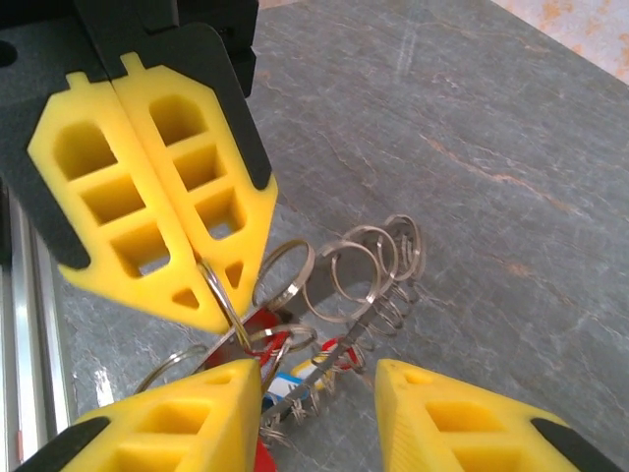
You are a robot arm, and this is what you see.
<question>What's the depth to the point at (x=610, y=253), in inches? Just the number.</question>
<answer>13.7</answer>
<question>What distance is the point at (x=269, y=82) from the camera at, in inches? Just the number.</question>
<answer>19.3</answer>
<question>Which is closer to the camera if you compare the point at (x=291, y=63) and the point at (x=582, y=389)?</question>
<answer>point at (x=582, y=389)</answer>
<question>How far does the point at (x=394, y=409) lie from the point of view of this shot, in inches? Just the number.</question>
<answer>2.9</answer>
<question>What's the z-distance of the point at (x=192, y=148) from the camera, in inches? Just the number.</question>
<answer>3.4</answer>
